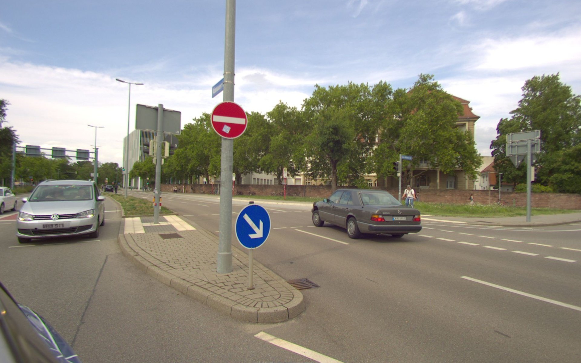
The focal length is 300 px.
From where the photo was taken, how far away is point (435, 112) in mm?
42075

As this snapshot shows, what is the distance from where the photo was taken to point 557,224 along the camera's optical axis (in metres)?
17.1

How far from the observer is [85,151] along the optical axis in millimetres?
51941

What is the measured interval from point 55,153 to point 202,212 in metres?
46.6

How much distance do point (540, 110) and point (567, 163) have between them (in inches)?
450

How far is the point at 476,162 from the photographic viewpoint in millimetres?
44375

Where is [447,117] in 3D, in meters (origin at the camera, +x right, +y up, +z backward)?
(22.05, 8.30, -41.18)

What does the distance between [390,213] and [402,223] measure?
0.47 m

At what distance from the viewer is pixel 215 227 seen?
424 inches

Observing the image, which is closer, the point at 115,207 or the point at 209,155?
the point at 115,207

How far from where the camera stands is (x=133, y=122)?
1138cm

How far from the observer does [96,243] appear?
7.89 metres

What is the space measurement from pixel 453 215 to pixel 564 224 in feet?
18.3

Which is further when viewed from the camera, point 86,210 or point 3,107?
point 3,107

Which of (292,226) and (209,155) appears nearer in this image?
(292,226)

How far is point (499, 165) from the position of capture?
7363 cm

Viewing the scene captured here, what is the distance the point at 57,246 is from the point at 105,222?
17.4 ft

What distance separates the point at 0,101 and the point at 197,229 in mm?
67805

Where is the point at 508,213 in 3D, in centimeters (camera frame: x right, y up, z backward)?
(1613, -233, -2187)

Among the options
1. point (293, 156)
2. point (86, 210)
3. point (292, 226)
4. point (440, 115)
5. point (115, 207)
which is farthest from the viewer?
point (293, 156)

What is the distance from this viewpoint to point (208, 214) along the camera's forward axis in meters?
15.9

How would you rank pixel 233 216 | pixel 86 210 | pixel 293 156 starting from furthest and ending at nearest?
pixel 293 156
pixel 233 216
pixel 86 210

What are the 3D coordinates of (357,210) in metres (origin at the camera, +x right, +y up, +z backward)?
(2.01, -0.82, -8.44)
